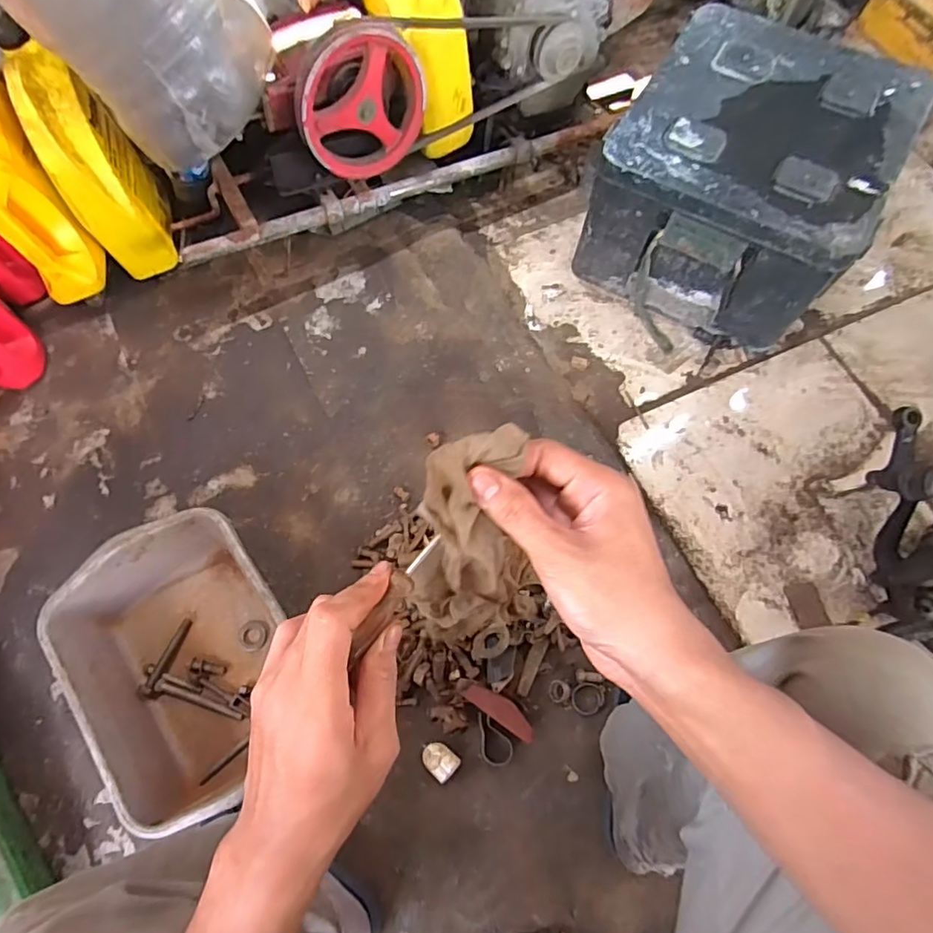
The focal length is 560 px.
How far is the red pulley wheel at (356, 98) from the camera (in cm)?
81.0
